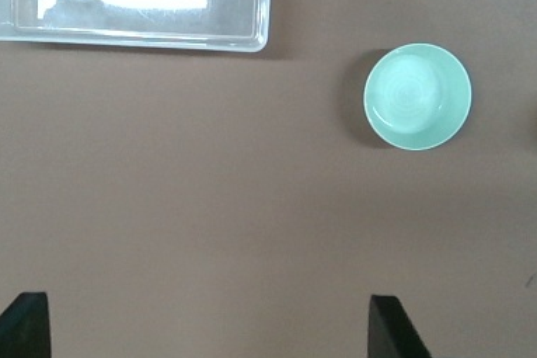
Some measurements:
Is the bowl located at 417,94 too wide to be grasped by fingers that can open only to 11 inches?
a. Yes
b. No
b
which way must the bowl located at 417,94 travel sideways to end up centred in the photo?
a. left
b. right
a
